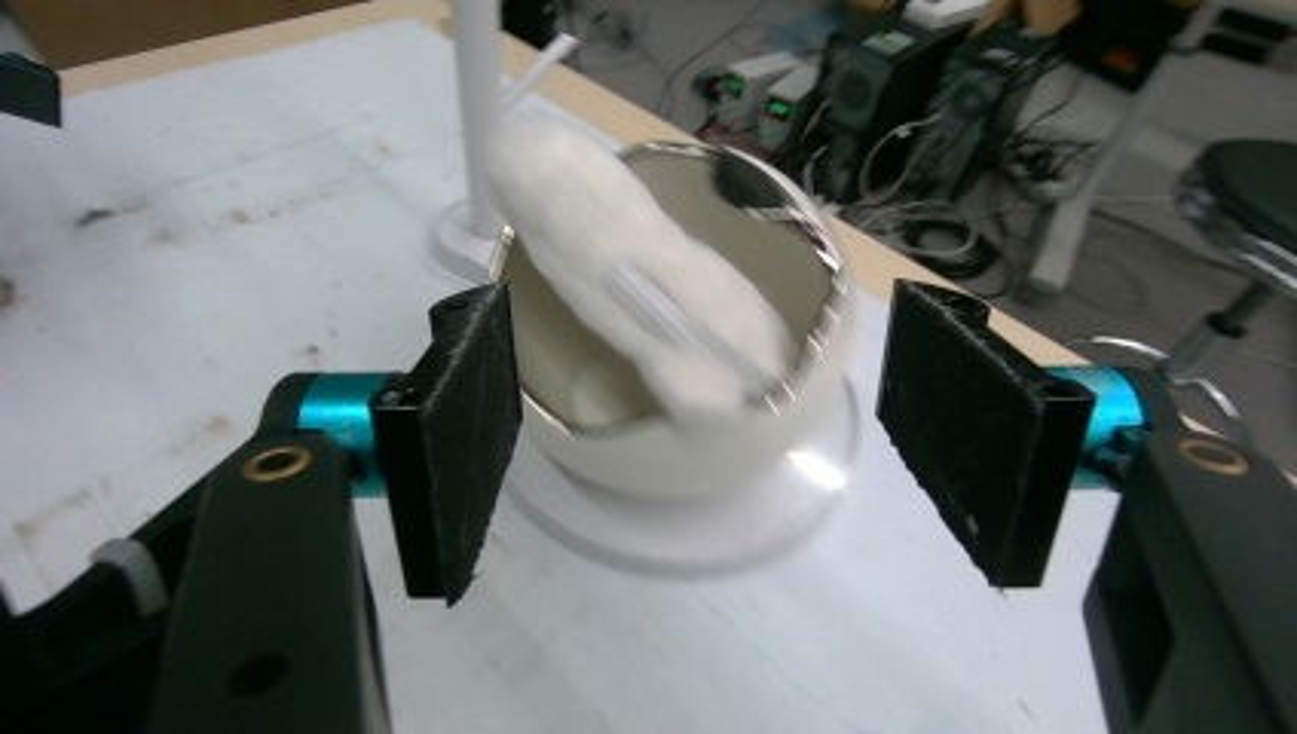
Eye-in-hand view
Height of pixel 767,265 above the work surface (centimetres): 9.3
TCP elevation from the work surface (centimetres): 15.4
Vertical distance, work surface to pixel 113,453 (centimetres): 0.0
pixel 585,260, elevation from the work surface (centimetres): 12.8
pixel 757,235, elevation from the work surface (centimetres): 10.0
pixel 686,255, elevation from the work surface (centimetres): 12.6
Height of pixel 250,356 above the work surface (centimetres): 0.0
